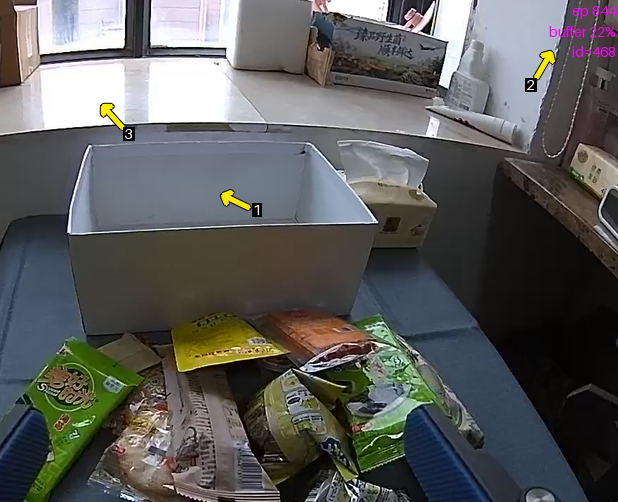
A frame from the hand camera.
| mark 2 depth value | 27.2 inches |
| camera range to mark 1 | 22.4 inches |
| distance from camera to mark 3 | 22.6 inches |
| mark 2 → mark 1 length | 27.2 inches |
